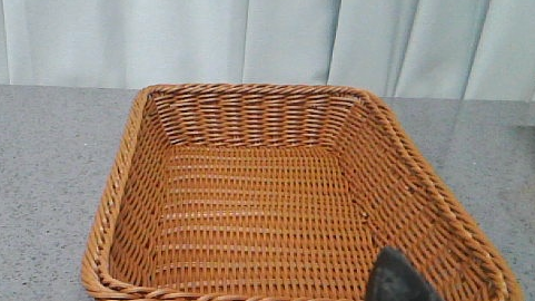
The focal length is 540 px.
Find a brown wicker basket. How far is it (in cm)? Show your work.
Location: (119, 194)
Edge pixels: (96, 218), (474, 220)
Apparent span = sqrt((474 - 96)**2 + (220 - 218)**2) = 378 px
Physical span ~ 24.1 cm
Depth = focal length * physical span / apparent span = 540 * 24.1 / 378 = 34.4 cm
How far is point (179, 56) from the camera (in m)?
0.73
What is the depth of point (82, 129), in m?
0.62
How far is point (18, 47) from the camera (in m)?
0.71
